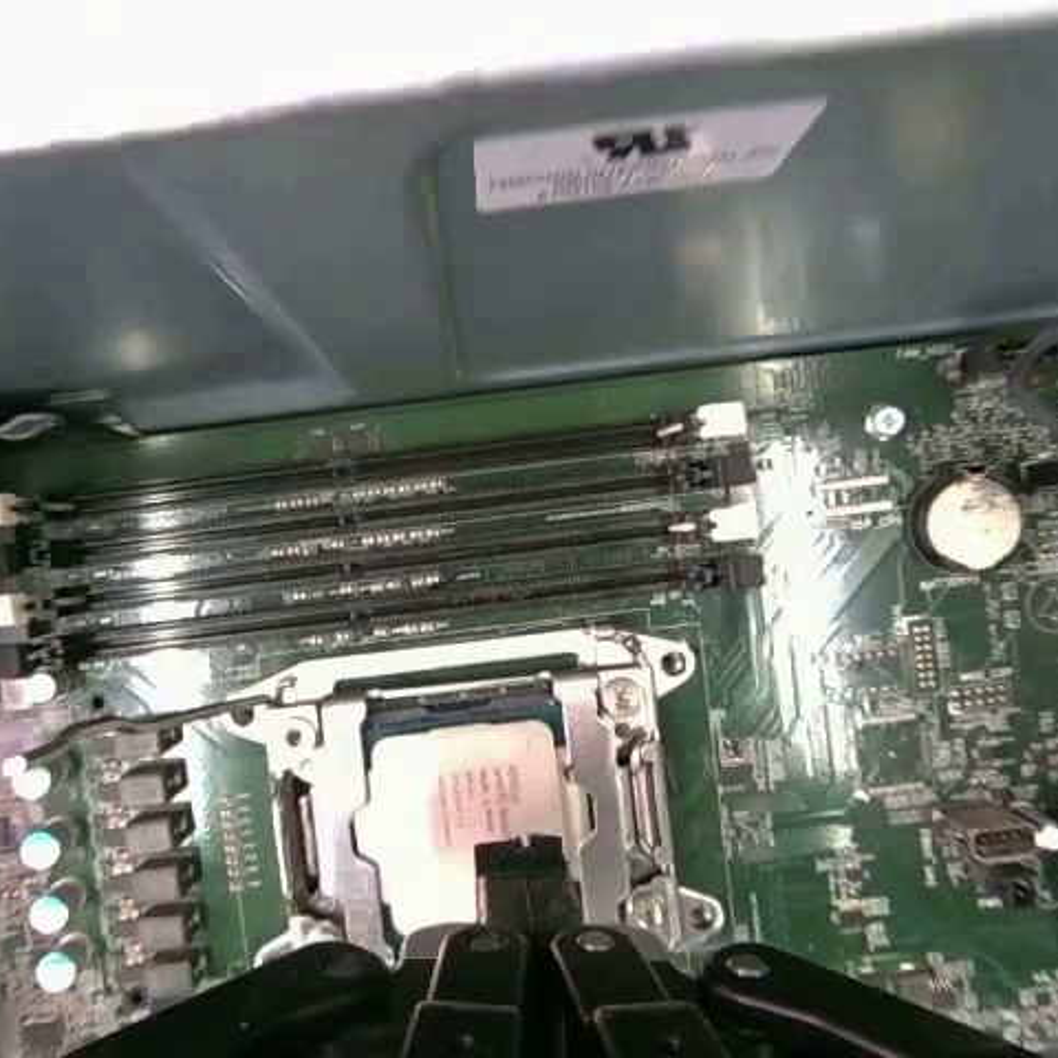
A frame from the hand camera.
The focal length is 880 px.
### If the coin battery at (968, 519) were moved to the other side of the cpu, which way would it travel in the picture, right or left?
Left

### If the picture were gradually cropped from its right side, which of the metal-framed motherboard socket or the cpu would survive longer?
The cpu

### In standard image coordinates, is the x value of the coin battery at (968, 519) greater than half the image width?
Yes

